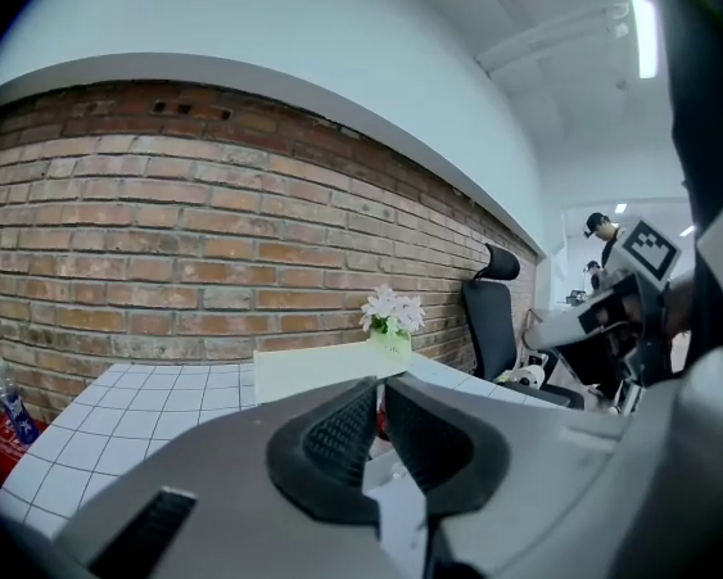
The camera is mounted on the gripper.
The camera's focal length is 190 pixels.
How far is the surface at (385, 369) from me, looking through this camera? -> 31.7 cm
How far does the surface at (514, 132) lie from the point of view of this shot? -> 112.5 cm
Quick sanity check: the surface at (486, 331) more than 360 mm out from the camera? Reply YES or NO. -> YES
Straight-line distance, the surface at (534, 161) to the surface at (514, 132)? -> 81.1 cm
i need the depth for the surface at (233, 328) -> 42.2 cm
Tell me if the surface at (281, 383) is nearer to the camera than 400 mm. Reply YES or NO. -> YES
